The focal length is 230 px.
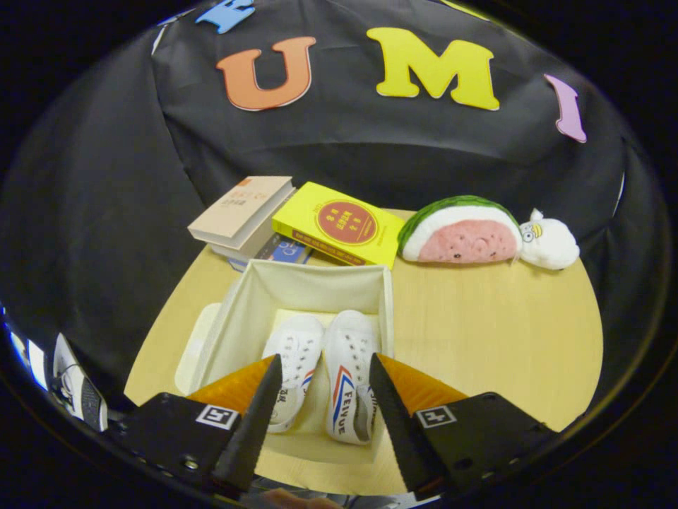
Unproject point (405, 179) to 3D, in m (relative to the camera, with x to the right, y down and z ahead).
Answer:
(0.196, -0.256, 0.621)

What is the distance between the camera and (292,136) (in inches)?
22.89

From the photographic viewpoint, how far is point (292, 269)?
0.283 m

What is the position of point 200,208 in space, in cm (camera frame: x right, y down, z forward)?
(-57.0, -22.5, 80.2)

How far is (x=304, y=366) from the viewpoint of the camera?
25.6 cm

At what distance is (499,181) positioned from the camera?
1.730 ft

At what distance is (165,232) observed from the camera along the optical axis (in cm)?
68.2

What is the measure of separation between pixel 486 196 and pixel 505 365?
0.560m

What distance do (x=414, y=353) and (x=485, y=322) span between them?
159 mm

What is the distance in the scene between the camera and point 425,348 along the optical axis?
32.5 centimetres

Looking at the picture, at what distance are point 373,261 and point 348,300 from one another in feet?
0.415

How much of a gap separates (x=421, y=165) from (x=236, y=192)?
1.707 feet

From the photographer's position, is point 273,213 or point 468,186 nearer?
point 273,213

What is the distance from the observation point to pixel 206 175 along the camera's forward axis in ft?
2.287

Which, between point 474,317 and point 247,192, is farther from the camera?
point 247,192

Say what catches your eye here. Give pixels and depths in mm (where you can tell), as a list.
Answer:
- watermelon-slice plush [464,232]: 387 mm
- storage box [316,283]: 299 mm
- small white plush [549,242]
- yellow book [337,225]: 460 mm
- blue cover [284,251]: 467 mm
- cream lid [193,346]: 335 mm

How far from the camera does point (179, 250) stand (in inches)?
29.84

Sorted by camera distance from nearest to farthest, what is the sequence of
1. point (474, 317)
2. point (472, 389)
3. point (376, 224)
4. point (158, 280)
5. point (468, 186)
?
point (472, 389) → point (474, 317) → point (376, 224) → point (468, 186) → point (158, 280)
